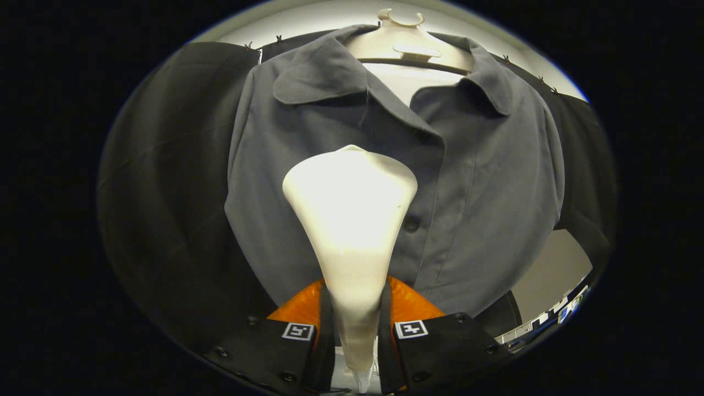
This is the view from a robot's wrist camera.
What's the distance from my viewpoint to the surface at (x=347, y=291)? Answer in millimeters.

about 108 millimeters

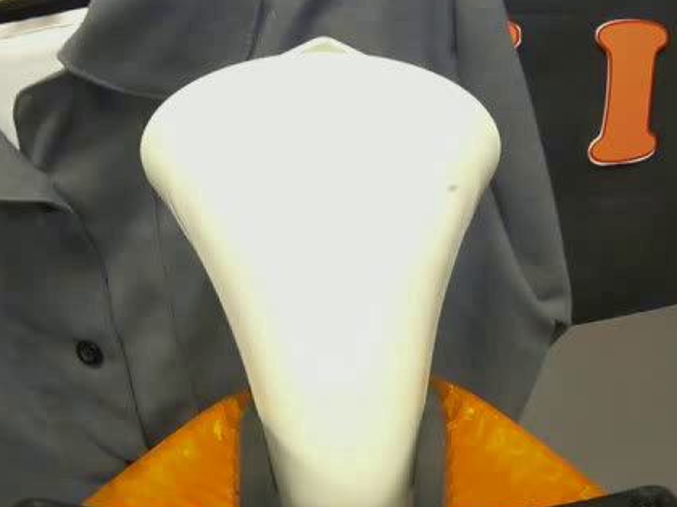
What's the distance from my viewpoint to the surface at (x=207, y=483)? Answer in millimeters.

about 102 millimeters

